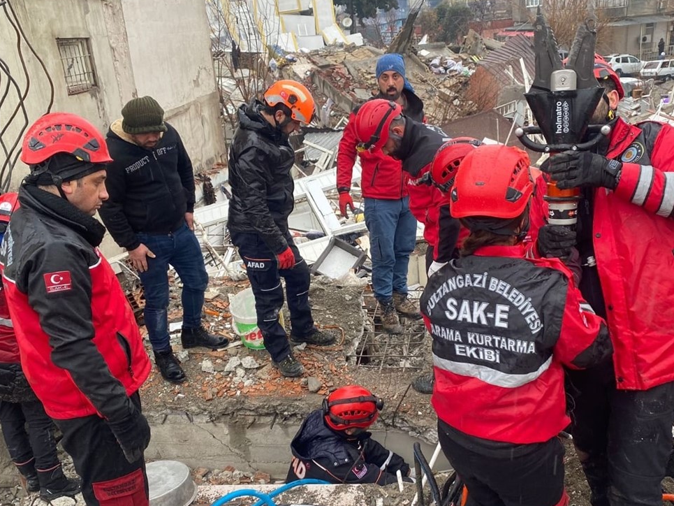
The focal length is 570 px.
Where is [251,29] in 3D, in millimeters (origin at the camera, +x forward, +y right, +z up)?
(18035, -2586, 6811)

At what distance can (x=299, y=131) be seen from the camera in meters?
14.1

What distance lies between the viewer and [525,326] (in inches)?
74.2

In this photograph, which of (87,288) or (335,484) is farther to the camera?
(335,484)

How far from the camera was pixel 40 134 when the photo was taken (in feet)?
8.11

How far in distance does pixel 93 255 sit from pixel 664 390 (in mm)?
2393

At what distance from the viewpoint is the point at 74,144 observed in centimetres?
248

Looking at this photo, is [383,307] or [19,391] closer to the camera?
[19,391]

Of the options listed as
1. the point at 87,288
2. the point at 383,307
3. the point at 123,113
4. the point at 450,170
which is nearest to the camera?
the point at 87,288

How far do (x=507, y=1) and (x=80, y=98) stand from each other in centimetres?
4293

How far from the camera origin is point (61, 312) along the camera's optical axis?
2.30 m

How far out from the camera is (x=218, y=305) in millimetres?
6237

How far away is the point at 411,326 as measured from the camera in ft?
18.1

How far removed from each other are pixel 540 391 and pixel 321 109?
54.1 ft

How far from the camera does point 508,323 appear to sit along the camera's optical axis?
6.25 feet

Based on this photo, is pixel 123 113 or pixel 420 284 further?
pixel 420 284

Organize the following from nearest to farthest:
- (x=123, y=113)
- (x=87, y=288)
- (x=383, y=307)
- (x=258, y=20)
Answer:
(x=87, y=288) < (x=123, y=113) < (x=383, y=307) < (x=258, y=20)

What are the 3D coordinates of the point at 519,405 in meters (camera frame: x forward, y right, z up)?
(1.95, 0.65, -0.54)

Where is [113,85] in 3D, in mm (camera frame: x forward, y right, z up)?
(8815, -3321, 2479)

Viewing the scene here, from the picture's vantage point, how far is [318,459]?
146 inches

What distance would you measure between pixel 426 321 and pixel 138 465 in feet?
4.89

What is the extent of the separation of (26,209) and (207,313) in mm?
3661

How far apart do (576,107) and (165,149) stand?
10.7 feet
